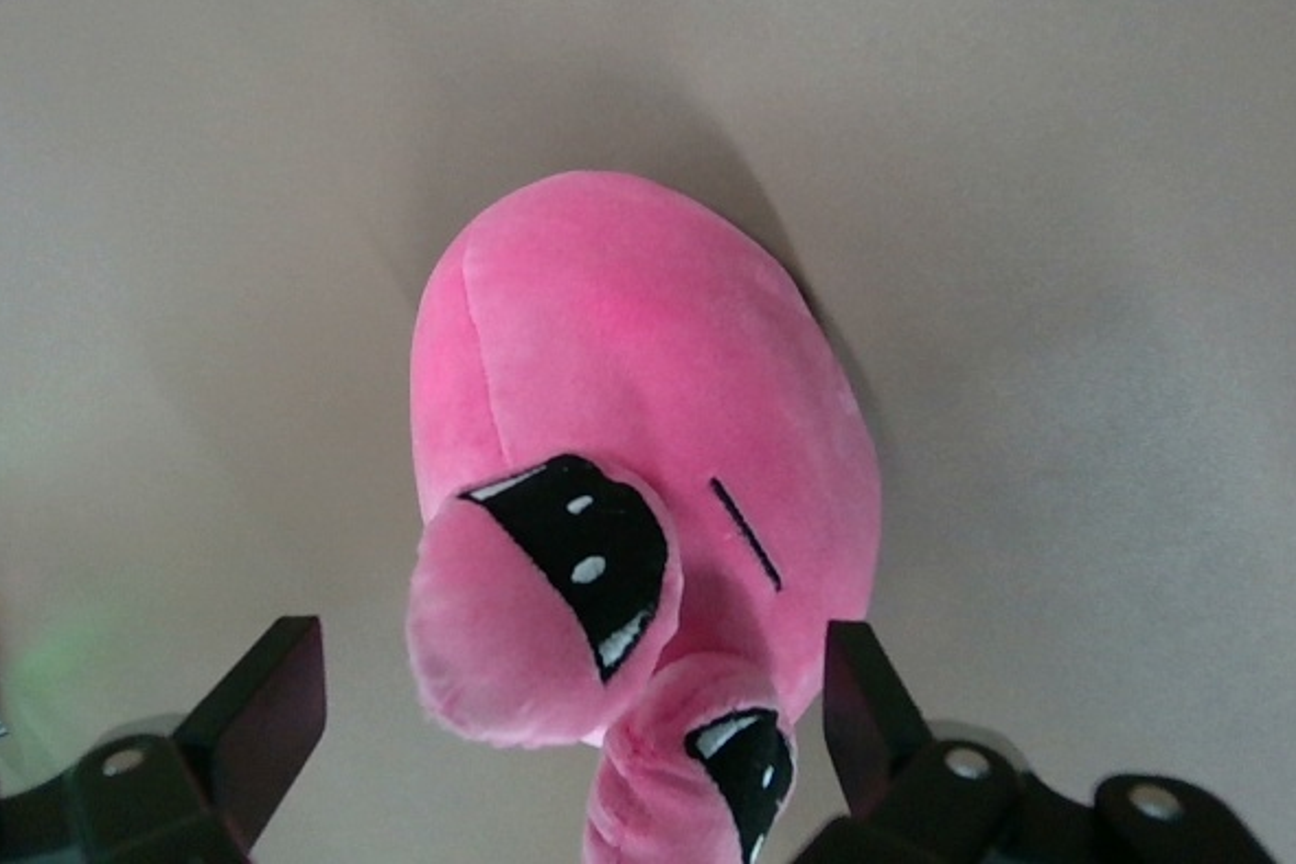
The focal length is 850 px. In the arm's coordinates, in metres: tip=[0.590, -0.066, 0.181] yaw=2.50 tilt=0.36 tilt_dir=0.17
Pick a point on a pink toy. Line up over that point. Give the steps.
Pink toy: at (648, 474)
Spot straight below the gripper: (574, 668)
Error right in the picture ≈ 0.003 m
Error up in the picture ≈ 0.015 m
Picture right, in the arm's axes = (cos(yaw), sin(yaw)) = (cos(2.50), sin(2.50)) = (-0.801, 0.598)
Picture up, in the arm's axes = (-sin(yaw), cos(yaw)) = (-0.598, -0.801)
Move = error right · picture right + error up · picture up = 0.003 · (-0.801, 0.598) + 0.015 · (-0.598, -0.801) = (-0.011, -0.010) m
New position = tip + move = (0.590, -0.066) + (-0.011, -0.010) = (0.579, -0.076) m
Length of the move = √((-0.011)² + (-0.010)²) = 0.015 m
Lined up to begin with (within 0.02 m)? 0.015 < 0.02, so yes
